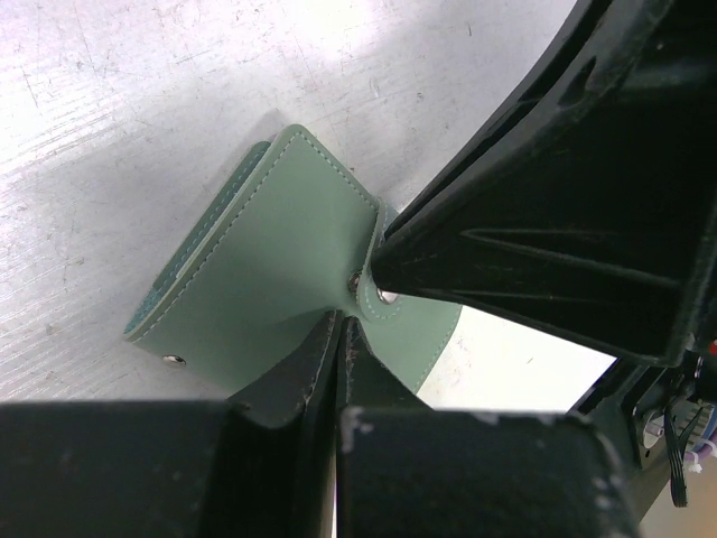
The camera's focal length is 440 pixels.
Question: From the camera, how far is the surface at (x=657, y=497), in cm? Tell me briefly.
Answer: Along the camera's viewing axis, the surface at (x=657, y=497) is 35.4 cm out.

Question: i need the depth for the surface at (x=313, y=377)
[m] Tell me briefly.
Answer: The surface at (x=313, y=377) has a depth from the camera of 0.090 m.

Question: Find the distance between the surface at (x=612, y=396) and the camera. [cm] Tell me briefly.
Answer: Along the camera's viewing axis, the surface at (x=612, y=396) is 29.5 cm out.

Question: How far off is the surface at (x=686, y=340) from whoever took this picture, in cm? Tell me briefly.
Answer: The surface at (x=686, y=340) is at a depth of 9.3 cm.

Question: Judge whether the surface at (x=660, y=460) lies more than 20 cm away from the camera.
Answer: yes

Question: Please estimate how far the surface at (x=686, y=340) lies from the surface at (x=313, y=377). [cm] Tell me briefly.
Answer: Going straight from the surface at (x=686, y=340) to the surface at (x=313, y=377) covers 8.0 cm.

